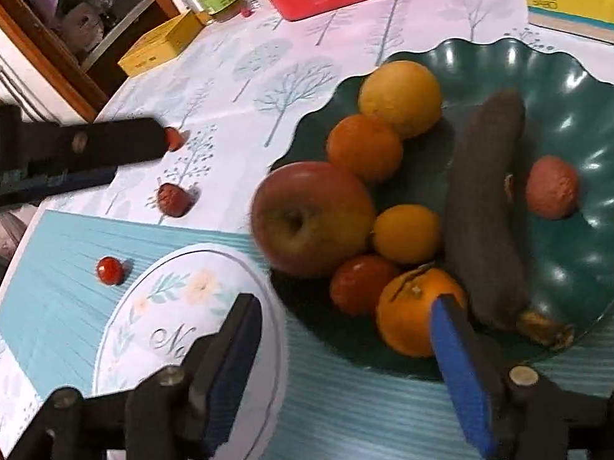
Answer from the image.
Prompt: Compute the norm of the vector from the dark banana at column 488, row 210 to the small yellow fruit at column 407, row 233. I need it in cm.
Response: approx. 4.2 centimetres

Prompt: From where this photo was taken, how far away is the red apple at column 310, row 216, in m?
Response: approx. 0.187 metres

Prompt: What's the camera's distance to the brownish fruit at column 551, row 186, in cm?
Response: approx. 17.1 centimetres

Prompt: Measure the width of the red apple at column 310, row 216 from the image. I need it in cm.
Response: approx. 6.4 centimetres

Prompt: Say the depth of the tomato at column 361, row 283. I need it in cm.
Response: approx. 18.1 centimetres

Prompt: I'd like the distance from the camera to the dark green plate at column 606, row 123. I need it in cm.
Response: approx. 18.6 centimetres

